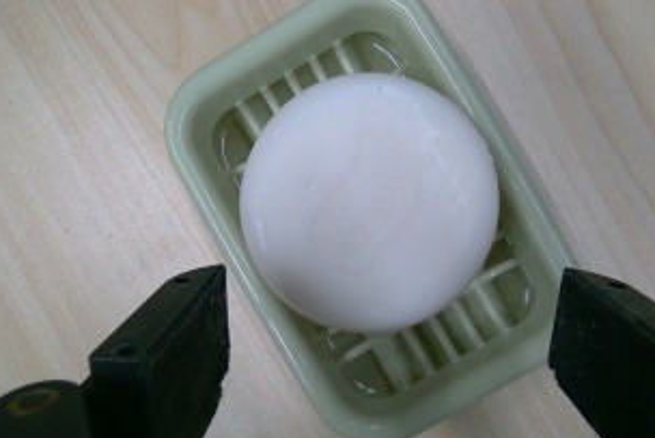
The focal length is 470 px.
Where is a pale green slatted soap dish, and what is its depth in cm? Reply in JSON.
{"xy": [386, 385], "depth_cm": 15.5}
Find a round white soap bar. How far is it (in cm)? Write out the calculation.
Pixel: (369, 197)
Endpoints: (369, 74), (369, 331)
Size in the image = 331 - 74 = 257 px
Physical size ≈ 6.2 cm
Distance from the camera = focal length × physical size / size in the image = 470 × 6.2 / 257 = 11.3 cm
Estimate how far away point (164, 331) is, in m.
0.071
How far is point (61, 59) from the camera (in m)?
0.170
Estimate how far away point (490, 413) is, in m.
0.165
